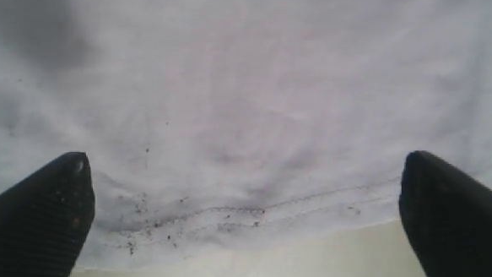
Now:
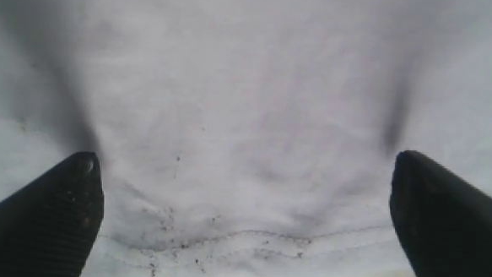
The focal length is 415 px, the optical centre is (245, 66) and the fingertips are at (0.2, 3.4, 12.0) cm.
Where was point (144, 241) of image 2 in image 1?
[122, 223]
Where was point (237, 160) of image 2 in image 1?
[198, 148]
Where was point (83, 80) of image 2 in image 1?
[63, 89]
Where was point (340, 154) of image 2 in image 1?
[282, 135]
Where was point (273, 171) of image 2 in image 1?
[228, 155]
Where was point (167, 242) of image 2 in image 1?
[142, 223]
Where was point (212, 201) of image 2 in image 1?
[179, 185]
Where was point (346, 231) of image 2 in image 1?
[293, 200]
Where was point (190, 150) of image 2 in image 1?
[157, 142]
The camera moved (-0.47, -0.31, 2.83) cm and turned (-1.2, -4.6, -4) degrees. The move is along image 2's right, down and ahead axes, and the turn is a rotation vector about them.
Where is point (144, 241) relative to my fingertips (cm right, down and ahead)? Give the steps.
Same point in image 1: (122, 223)
Lens distortion: small
With the camera's turn undone = (122, 223) rotated by (1.2, 4.6, 4) degrees = (148, 202)
Parallax in y = 202 - 241 = -39 px
Pixels from centre = 202 - 66 = 136 px
Depth = (focal length * move down - pixels from centre * move ahead) / parallax = (415 * (-0.31) - 136 * 2.83) / (-39) = (-128.65 - 384.88) / (-39) = -513.53 / (-39) = 13.2 cm
Right of the camera = (x - centre x) * depth / focal length = (144 - 245) * 13.2 / 415 = -3.2 cm
Down from the camera = (y - centre y) * depth / focal length = (241 - 66) * 13.2 / 415 = 5.6 cm
From the fingertips = (right, down, depth) - fingertips = (-3.2, 5.6, 13.2) - (0.2, 3.4, 12.0) = (-3.4, 2.2, 1.2) cm
Is that point where the fingertips would close? no
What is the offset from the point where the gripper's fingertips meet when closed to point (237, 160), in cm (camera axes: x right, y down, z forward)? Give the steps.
Same point in image 1: (198, 148)
Lens distortion: small
With the camera's turn undone = (198, 148) rotated by (1.2, 4.6, 4) degrees = (226, 136)
Parallax in y = 136 - 160 = -24 px
Pixels from centre = 136 - 66 = 70 px
Depth = (focal length * move down - pixels from centre * move ahead) / parallax = (415 * (-0.31) - 70 * 2.83) / (-24) = (-128.65 - 198.1) / (-24) = -326.75 / (-24) = 13.6 cm
Right of the camera = (x - centre x) * depth / focal length = (237 - 245) * 13.6 / 415 = -0.3 cm
Down from the camera = (y - centre y) * depth / focal length = (160 - 66) * 13.6 / 415 = 3.1 cm
From the fingertips = (right, down, depth) - fingertips = (-0.3, 3.1, 13.6) - (0.2, 3.4, 12.0) = (-0.5, -0.3, 1.6) cm
Is that point where the fingertips would close? no
